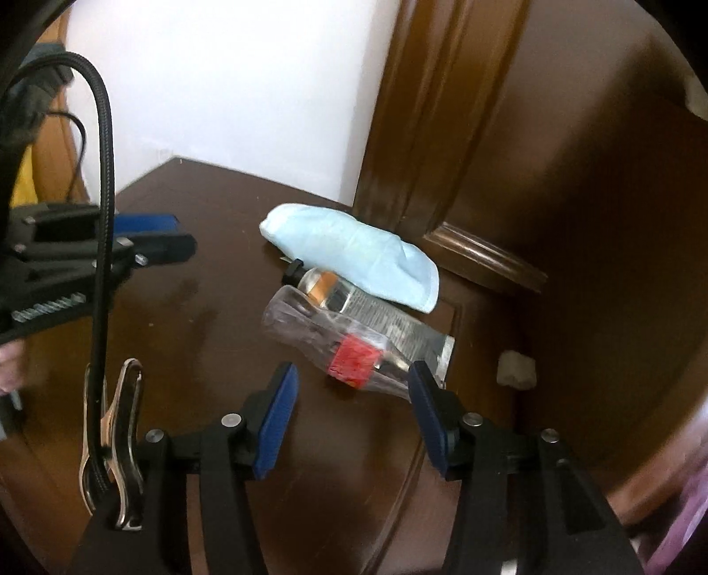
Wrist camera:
- How far are the small crumpled white scrap seen at (515, 376) and the black cap seen at (294, 273) from each other? No need to be exact.
- roughly 0.15 meters
- Along the viewing direction, how far away is the black cap seen at (294, 273)? No need to be exact.
- The camera is 0.15 meters from the black cap seen at (294, 273).
- Could you check which is nearer to the camera, the red label seen at (355, 361) or the light blue face mask seen at (354, 252)?
- That would be the red label.
- The small crumpled white scrap seen at (515, 376) or the spot at (252, 273): which one is nearer the camera?
- The small crumpled white scrap seen at (515, 376) is closer to the camera.
- Which one is less deep in the scene, the spot at (490, 244) or the spot at (529, 152)?
- Going with the spot at (529, 152).
- From where this photo was taken, how far away is the dark wooden nightstand seen at (199, 318)? No need to be exact.
- Around 0.15 meters.
- How far back from the lens is the spot at (203, 372)? No need to be exact.
- The camera is 0.13 meters from the spot at (203, 372).
- Distance of the spot at (318, 93) from the lens? No need to be exact.
- 0.17 meters or so.
